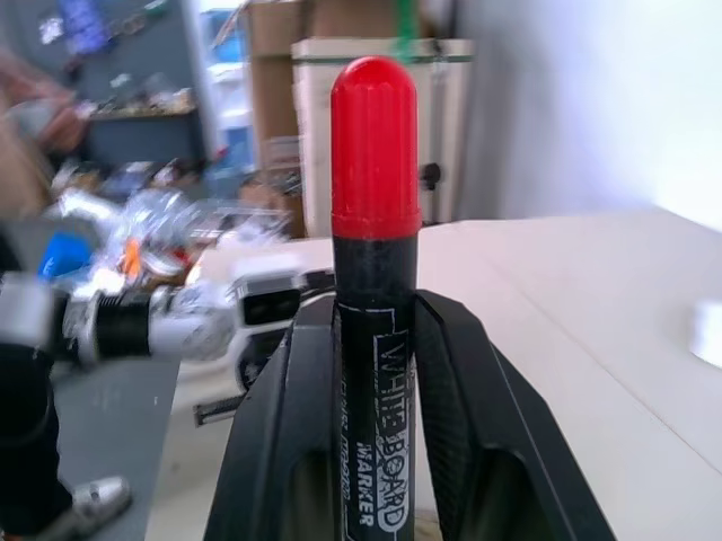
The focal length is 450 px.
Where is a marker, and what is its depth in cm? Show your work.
Pixel: (375, 213)
Opposite edges: (336, 299), (413, 299)
Size in pixels = 413 - 336 = 77 px
Real size ≈ 1.5 cm
Depth = focal length × real size / size in pixels = 450 × 1.5 / 77 = 8.8 cm
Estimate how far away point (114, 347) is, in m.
0.323
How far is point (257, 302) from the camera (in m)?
0.286
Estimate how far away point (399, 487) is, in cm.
10.0
